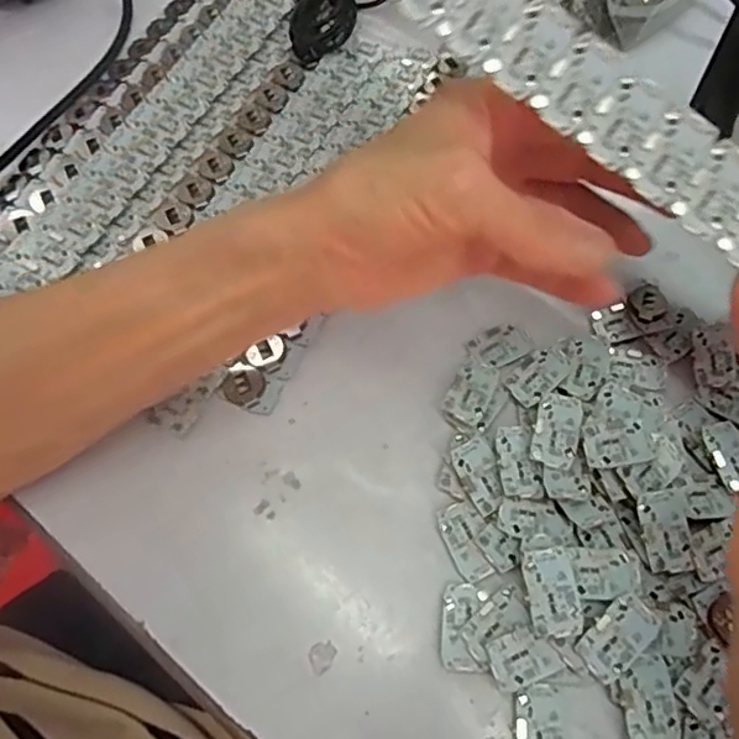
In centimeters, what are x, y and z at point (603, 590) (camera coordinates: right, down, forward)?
(8.6, 8.0, 25.2)

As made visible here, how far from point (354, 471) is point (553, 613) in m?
0.096

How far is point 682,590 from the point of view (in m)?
0.259

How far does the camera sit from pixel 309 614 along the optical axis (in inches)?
10.75

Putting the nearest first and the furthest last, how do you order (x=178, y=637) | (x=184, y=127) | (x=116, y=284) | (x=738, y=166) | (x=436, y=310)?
1. (x=738, y=166)
2. (x=116, y=284)
3. (x=178, y=637)
4. (x=436, y=310)
5. (x=184, y=127)

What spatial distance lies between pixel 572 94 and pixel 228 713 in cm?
24.2

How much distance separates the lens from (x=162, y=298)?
245 mm

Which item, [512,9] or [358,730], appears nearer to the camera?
[512,9]

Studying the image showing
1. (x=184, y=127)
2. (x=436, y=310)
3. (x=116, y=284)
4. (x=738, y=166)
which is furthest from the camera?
(x=184, y=127)

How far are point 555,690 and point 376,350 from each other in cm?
15.3

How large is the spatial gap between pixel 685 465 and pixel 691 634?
63mm

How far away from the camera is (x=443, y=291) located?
32.1 cm

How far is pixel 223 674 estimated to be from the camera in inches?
10.50

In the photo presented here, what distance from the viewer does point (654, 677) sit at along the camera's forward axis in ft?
0.803

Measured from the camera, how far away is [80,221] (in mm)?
338

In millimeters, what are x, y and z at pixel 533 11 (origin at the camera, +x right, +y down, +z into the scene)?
(50, -109, 199)

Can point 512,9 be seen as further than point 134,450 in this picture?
No

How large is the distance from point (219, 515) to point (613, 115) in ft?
0.691

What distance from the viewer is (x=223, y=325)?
25.1 cm

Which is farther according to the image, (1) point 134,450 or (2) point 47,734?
(2) point 47,734

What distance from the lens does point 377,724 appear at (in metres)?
0.257

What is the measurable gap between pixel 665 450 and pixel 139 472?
0.214 meters

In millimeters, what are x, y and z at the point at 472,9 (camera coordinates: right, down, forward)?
(31, -109, 200)
